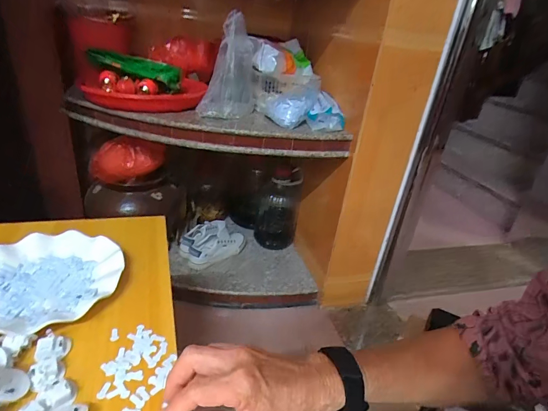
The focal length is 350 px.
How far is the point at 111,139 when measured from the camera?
110.6 cm

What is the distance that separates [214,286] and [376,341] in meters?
0.556

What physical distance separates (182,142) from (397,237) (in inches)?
29.23

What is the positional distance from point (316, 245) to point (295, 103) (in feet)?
2.192

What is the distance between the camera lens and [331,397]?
1.015ft

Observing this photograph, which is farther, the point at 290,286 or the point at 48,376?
the point at 290,286

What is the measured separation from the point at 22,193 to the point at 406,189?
1.297 meters

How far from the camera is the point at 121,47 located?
1.187 meters

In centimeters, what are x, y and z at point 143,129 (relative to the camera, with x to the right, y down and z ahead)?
(-35.2, -20.5, 93.6)

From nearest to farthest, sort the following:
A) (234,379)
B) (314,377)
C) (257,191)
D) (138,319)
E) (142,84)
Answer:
(234,379) < (314,377) < (138,319) < (142,84) < (257,191)

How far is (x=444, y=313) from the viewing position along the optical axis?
0.711 metres

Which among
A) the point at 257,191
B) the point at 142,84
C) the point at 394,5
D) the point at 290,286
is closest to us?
the point at 394,5

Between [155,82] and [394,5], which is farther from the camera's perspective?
[155,82]

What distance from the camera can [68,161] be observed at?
1160 mm

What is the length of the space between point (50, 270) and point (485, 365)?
1.721ft

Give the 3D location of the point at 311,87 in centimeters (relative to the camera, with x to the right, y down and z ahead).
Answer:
(10.1, -31.6, 93.7)

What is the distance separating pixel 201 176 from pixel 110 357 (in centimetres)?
105.6

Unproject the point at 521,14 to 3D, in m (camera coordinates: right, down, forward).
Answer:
(1.265, -0.975, 1.814)

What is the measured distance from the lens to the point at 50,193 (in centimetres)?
123.9

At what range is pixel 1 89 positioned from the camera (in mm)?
1031

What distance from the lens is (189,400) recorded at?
0.290m

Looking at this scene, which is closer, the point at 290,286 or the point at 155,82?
the point at 155,82

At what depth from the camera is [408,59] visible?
909mm
